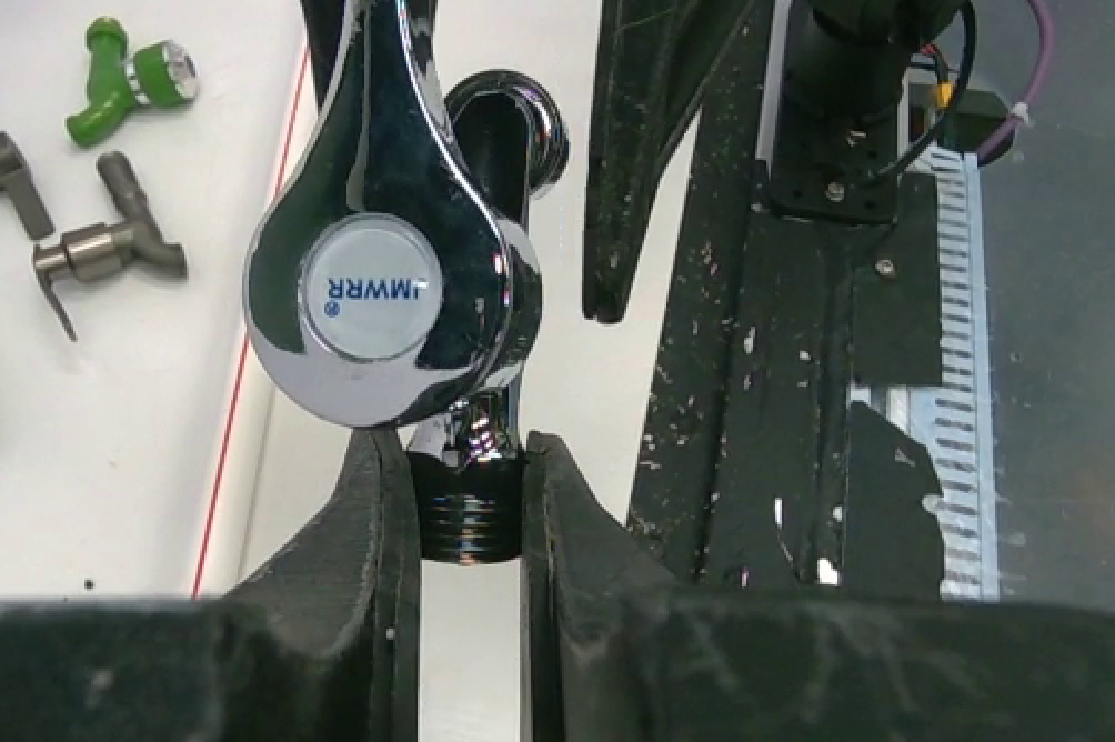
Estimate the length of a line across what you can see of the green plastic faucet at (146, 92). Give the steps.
Real size ≈ 6.7 cm
Endpoints: (87, 79), (189, 102)
Apparent size = √((189 − 87)² + (102 − 79)²) = 105 px
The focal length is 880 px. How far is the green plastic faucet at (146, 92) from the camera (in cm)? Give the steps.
Distance from the camera = focal length × real size ÷ apparent size = 880 × 6.7 ÷ 105 = 56.2 cm
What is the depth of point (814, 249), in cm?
48.2
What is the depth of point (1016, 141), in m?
0.521
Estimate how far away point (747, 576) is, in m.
0.387
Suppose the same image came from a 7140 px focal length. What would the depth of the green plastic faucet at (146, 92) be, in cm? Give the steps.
Distance from the camera = focal length × real size ÷ apparent size = 7140 × 6.7 ÷ 105 = 455.6 cm
